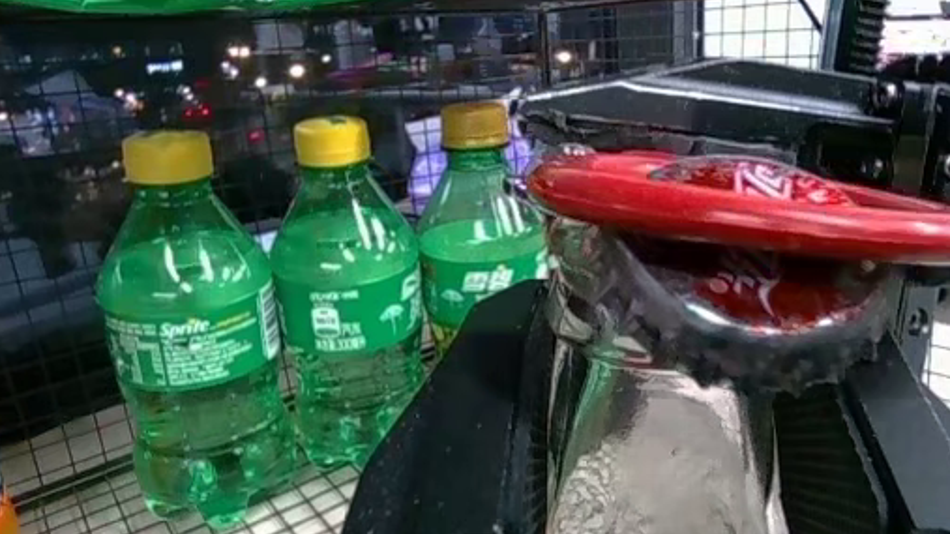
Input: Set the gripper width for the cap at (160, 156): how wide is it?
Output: 19 millimetres.
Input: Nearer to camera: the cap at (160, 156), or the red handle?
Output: The red handle.
